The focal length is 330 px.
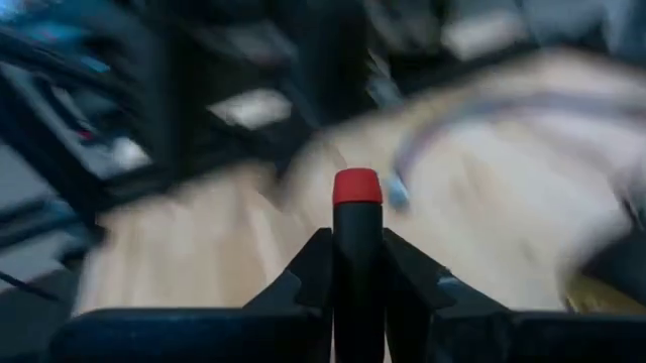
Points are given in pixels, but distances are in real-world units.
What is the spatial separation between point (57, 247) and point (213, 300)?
9.46 inches

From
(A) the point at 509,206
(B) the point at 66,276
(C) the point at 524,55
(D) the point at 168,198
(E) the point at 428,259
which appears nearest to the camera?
(E) the point at 428,259

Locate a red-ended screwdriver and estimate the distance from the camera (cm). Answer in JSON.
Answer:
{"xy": [355, 203], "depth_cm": 9.1}

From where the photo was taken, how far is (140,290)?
1.054ft

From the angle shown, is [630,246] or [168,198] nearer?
[630,246]

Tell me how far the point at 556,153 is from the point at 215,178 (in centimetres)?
40.9

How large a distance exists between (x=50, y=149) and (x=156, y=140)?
30.8 centimetres

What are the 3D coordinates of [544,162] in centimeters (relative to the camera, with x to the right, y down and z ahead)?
(23.5, -2.1, 34.5)

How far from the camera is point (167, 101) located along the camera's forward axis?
151mm

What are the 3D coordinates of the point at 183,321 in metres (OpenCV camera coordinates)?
(-0.015, 0.015, 0.034)

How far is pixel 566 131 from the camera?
37.3 centimetres

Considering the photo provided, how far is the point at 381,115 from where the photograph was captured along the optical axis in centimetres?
47.2

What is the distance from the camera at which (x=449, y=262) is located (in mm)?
281

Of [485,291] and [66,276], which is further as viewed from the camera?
[66,276]

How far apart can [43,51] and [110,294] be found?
9.67 inches

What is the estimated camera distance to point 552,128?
0.382 metres

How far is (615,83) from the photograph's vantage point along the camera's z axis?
0.423 m

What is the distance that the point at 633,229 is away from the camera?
0.270m
